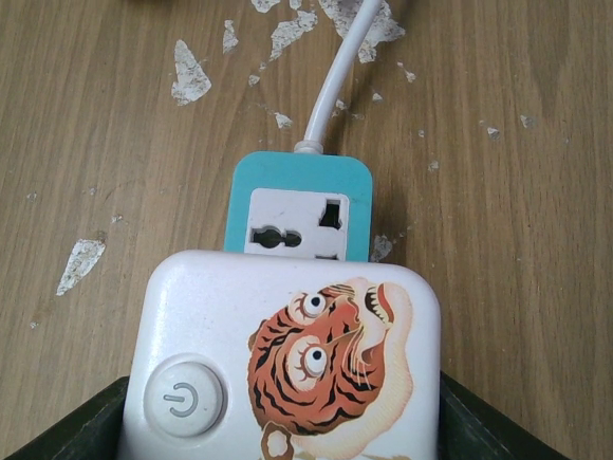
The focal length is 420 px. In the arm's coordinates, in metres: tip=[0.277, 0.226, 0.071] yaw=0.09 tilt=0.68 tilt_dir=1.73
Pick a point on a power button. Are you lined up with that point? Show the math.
Power button: pixel (184, 391)
Spot straight below the gripper: (278, 397)
Offset right in the picture ≈ -0.014 m
Offset up in the picture ≈ 0.004 m
Picture right, in the arm's axes = (cos(yaw), sin(yaw)) = (cos(0.09), sin(0.09)) = (0.996, 0.090)
Picture up, in the arm's axes = (-sin(yaw), cos(yaw)) = (-0.090, 0.996)
Move = offset right × picture right + offset up × picture up = -0.014 × (0.996, 0.090) + 0.004 × (-0.090, 0.996) = (-0.014, 0.003) m
Target = tip + move = (0.277, 0.226) + (-0.014, 0.003) = (0.263, 0.229) m
Length of the move = √((-0.014)² + 0.003²) = 0.014 m
Lined up (within 0.02 m)? 0.014 < 0.02, so yes
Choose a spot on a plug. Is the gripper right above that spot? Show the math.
Plug: pixel (299, 205)
Spot straight below the gripper: (278, 397)
Offset right in the picture ≈ 0.006 m
Offset up in the picture ≈ 0.058 m
Picture right, in the arm's axes = (cos(yaw), sin(yaw)) = (cos(0.09), sin(0.09)) = (0.996, 0.090)
Picture up, in the arm's axes = (-sin(yaw), cos(yaw)) = (-0.090, 0.996)
Move = offset right × picture right + offset up × picture up = 0.006 × (0.996, 0.090) + 0.058 × (-0.090, 0.996) = (0.001, 0.058) m
Target = tip + move = (0.277, 0.226) + (0.001, 0.058) = (0.278, 0.284) m
Length of the move = √(0.001² + 0.058²) = 0.058 m
Lined up (within 0.02 m)? 0.058 ≥ 0.02, so no
